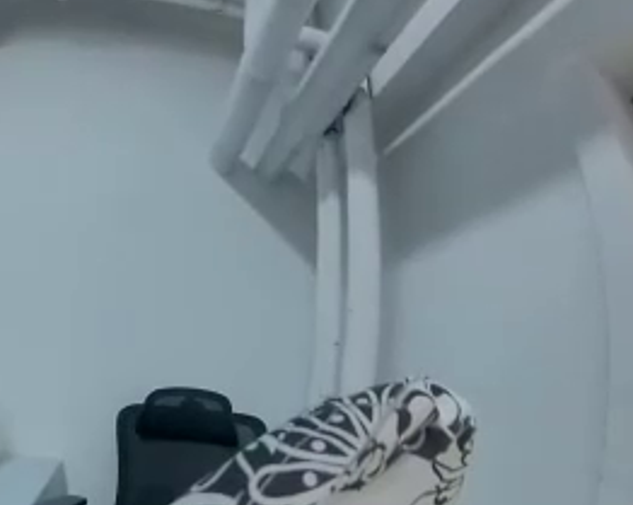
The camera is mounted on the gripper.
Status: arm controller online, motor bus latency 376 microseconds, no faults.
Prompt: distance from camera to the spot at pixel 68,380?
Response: About 1.038 meters.

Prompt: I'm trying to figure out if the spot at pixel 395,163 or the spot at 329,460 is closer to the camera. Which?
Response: The spot at 329,460.

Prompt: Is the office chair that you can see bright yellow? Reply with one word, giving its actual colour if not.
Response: Black

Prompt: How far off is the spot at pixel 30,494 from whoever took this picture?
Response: About 0.578 meters.

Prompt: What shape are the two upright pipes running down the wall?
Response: They are long and cylindrical, like tubes.

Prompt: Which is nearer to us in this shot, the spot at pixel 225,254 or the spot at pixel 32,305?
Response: The spot at pixel 32,305.

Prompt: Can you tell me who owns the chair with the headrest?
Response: I can't tell who owns the chair from this photo.

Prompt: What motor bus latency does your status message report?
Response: The reported motor bus latency is 376 microseconds.

